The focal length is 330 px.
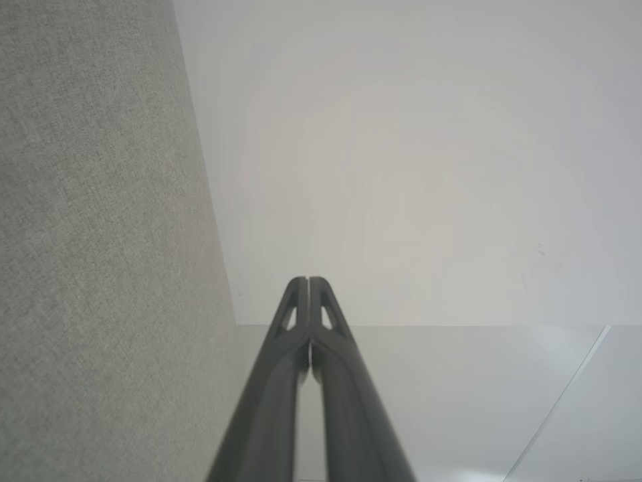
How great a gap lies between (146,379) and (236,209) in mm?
473

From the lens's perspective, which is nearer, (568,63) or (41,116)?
(41,116)

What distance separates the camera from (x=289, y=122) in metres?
0.605

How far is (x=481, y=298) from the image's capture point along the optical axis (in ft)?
2.554

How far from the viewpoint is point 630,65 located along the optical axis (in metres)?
0.541

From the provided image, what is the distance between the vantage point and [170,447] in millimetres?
275

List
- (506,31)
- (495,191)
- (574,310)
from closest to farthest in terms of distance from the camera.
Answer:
(506,31) < (495,191) < (574,310)

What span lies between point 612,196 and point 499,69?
365 mm

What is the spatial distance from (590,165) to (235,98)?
0.681 metres

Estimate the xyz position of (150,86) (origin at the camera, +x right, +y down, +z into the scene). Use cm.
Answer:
(-14.9, -13.5, 28.3)

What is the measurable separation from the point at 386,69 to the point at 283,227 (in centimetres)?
35.3

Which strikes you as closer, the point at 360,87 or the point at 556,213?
the point at 360,87

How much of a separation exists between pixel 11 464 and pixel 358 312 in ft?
2.366

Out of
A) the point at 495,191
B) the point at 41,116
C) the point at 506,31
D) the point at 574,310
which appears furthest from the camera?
the point at 574,310

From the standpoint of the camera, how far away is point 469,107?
0.588 metres

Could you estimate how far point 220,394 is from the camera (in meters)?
0.425

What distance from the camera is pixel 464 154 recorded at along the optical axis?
62.7cm

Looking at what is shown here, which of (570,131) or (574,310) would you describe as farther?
(574,310)

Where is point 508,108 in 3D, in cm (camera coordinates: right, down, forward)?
(33.1, -23.4, 58.5)

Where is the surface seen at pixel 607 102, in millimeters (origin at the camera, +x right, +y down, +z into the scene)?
(504, -244, 571)

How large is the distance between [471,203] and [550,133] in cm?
18.0

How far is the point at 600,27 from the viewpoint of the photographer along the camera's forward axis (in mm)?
517

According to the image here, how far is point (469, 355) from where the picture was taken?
0.864 metres
